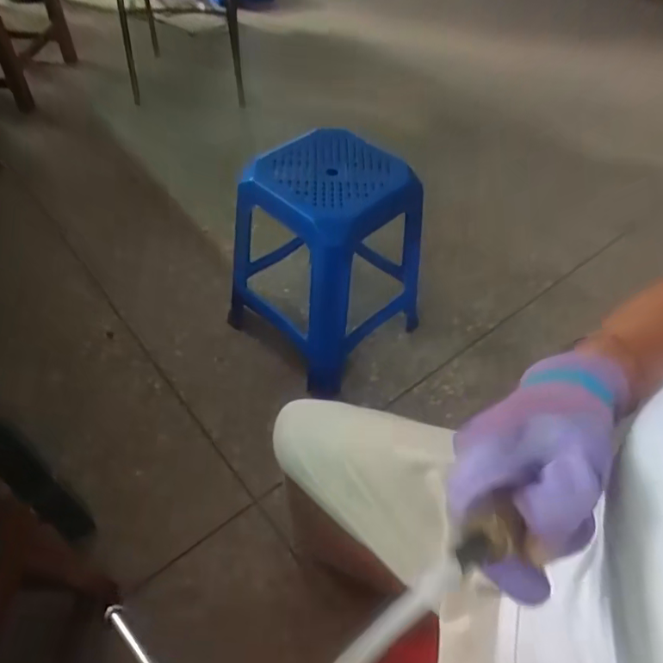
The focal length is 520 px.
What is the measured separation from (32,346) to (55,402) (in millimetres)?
207

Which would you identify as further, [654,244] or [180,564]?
[654,244]

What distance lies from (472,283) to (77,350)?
1030 mm

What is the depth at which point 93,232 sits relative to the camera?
4.397ft

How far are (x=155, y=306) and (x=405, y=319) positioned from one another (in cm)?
63.7

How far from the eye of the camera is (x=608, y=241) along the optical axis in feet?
4.94

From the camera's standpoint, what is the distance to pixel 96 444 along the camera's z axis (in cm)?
104.2

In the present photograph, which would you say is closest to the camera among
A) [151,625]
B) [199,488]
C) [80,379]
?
[151,625]

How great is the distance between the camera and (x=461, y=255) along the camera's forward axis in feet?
4.51

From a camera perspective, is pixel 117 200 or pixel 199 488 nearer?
pixel 199 488

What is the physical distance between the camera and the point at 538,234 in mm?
1459

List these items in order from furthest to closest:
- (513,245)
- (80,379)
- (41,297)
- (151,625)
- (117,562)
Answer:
1. (513,245)
2. (41,297)
3. (80,379)
4. (117,562)
5. (151,625)

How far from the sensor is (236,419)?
3.640 feet

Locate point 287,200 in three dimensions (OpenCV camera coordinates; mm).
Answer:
(-81, -238, 940)

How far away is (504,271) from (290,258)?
0.63 metres

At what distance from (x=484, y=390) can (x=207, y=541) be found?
2.174ft

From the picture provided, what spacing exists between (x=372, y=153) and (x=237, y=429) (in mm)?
636

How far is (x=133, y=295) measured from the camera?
4.308ft

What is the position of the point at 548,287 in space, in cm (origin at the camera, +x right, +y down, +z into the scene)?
(58.1, -11.9, 138.4)

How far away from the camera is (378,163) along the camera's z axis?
1020 mm

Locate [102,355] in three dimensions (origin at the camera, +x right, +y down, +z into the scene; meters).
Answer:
(-0.550, 0.057, 1.242)

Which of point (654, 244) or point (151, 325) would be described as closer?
point (151, 325)

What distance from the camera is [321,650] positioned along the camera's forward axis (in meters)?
0.85
